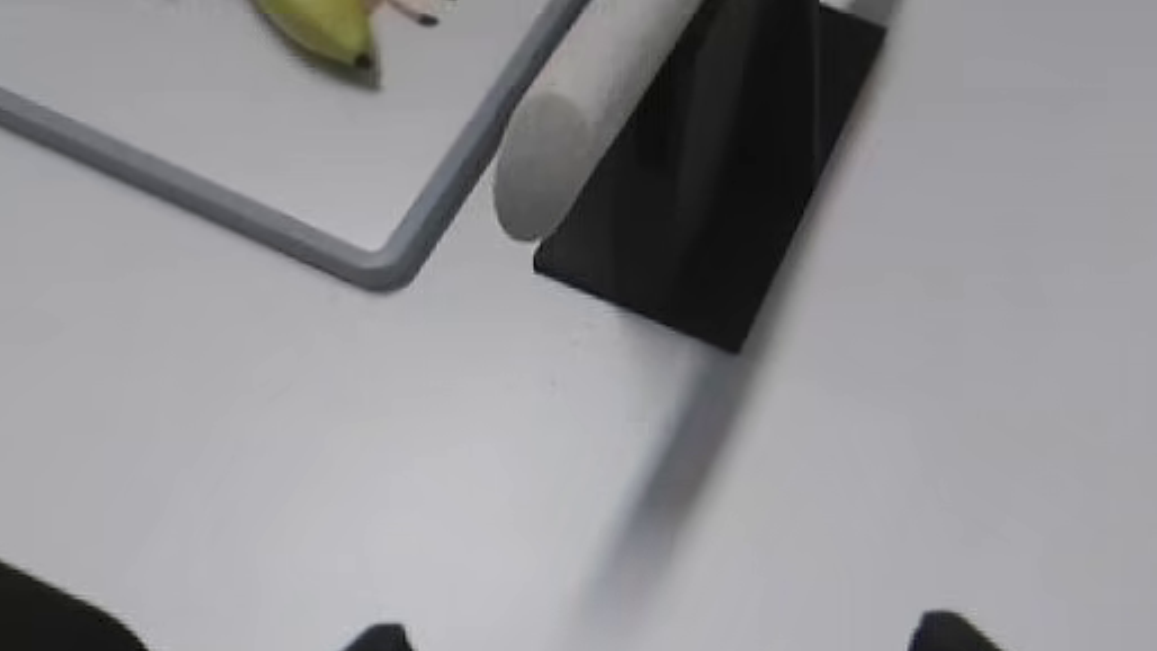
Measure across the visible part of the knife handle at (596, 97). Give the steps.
Physical size ≈ 1.9 cm
Edges: (546, 65), (626, 116)
Apparent size = √((626 − 546)² + (116 − 65)²) = 95 px
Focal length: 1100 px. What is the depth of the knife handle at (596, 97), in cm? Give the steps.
Distance = focal length × physical size / apparent size = 1100 × 1.9 / 95 = 22.0 cm
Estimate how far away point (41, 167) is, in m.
0.38
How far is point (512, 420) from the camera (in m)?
0.36
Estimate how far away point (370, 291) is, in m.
0.37
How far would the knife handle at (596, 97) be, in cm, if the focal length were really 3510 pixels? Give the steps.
Distance = focal length × physical size / apparent size = 3510 × 1.9 / 95 = 70.2 cm
